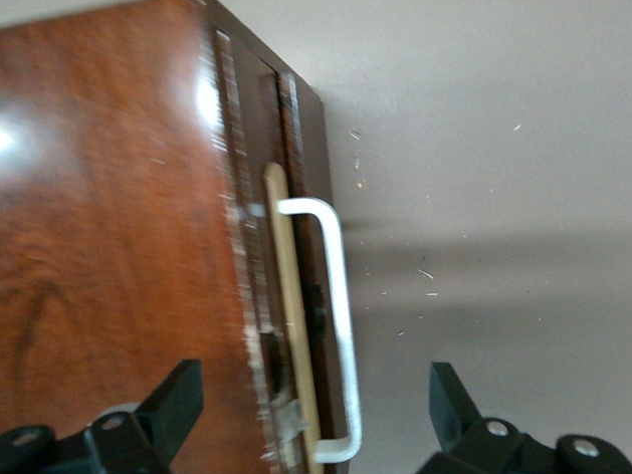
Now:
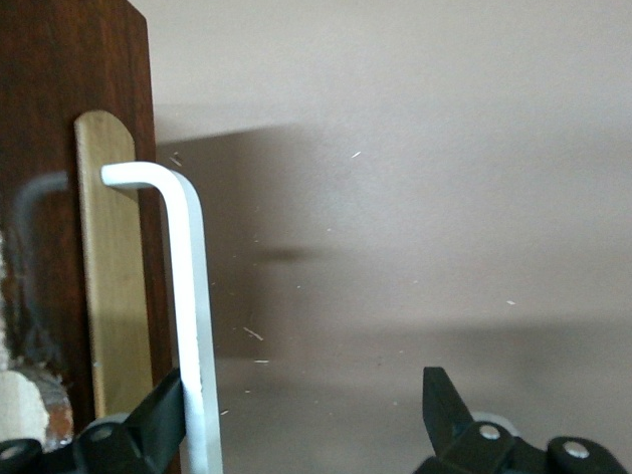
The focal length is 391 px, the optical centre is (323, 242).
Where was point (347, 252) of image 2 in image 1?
[506, 207]
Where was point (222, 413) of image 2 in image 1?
[399, 334]
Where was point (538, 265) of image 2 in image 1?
out of view
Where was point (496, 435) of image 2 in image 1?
on the gripper
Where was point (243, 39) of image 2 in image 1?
[416, 24]
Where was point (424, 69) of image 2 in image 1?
[582, 51]
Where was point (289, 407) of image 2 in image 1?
[455, 326]
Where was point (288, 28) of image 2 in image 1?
[459, 14]
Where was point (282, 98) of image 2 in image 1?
[453, 79]
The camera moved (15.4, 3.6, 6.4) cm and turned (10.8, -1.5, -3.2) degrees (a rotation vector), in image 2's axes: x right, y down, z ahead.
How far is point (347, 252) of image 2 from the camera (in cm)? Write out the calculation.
In image 1: (506, 207)
Lens distortion: small
Without the rotation = (506, 207) rotated by (-10.8, 1.5, 3.2) degrees = (519, 292)
Parallax in x = 519 - 347 = 172 px
Pixels from centre = 519 - 323 = 196 px
Depth = (focal length * move right - pixels from centre * move ahead) / parallax = (391 * 15.4 - 196 * 6.4) / 172 = (6021.4 - 1254.4) / 172 = 4767 / 172 = 27.7 cm
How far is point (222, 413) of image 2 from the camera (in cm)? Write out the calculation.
In image 1: (399, 334)
Lens distortion: small
Without the rotation = (399, 334) rotated by (-10.8, 1.5, 3.2) degrees = (407, 422)
Parallax in x = 407 - 222 = 185 px
Pixels from centre = 407 - 323 = 84 px
Depth = (focal length * move right - pixels from centre * move ahead) / parallax = (391 * 15.4 - 84 * 6.4) / 185 = (6021.4 - 537.6) / 185 = 5483.8 / 185 = 29.6 cm
